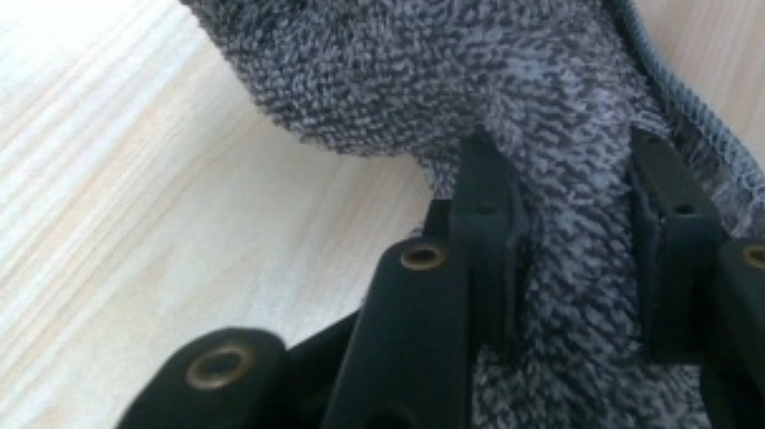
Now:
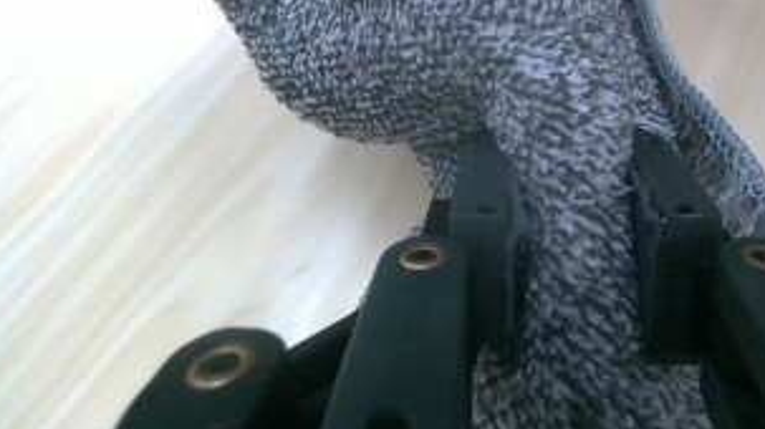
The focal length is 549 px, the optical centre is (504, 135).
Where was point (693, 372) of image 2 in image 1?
on the gripper
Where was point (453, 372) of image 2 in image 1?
on the gripper
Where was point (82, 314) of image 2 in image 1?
out of view
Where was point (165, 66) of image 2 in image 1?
[43, 107]
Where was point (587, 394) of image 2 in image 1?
moved
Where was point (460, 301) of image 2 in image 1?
on the gripper
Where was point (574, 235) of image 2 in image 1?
moved
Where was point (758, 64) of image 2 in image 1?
[760, 92]
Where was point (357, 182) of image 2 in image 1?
[277, 252]
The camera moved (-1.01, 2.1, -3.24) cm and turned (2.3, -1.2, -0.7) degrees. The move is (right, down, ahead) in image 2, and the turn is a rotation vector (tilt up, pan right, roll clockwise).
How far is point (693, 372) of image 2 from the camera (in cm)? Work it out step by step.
Same point in image 1: it moves with the camera, so can't triangulate
Estimated depth ≈ 7.8 cm
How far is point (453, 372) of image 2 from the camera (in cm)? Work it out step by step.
Same point in image 1: it moves with the camera, so can't triangulate
Estimated depth ≈ 5.2 cm
